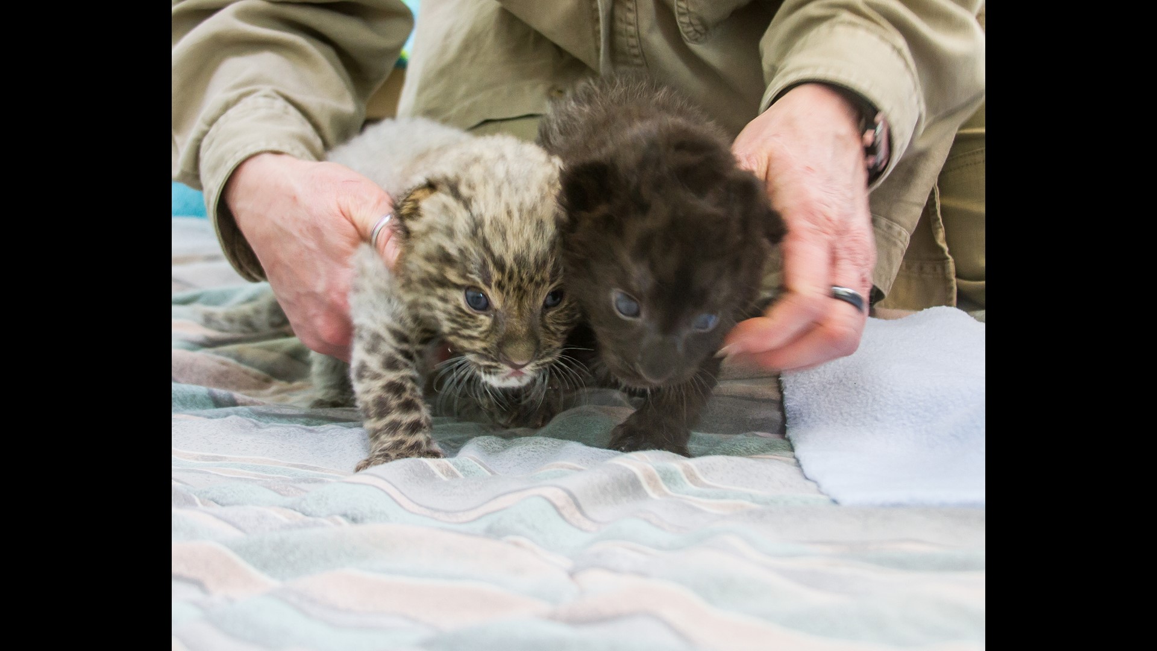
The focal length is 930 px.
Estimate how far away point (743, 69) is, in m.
0.586
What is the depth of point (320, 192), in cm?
51.1
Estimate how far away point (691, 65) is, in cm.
59.7
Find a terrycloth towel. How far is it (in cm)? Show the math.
Location: (896, 414)
Edge pixels: (805, 474), (983, 354)
Span in pixels = sqrt((983 - 805)^2 + (474 - 354)^2) = 215 px
True span: about 10.5 cm
Depth = focal length * true span / span in pixels = 930 * 10.5 / 215 = 45.4 cm
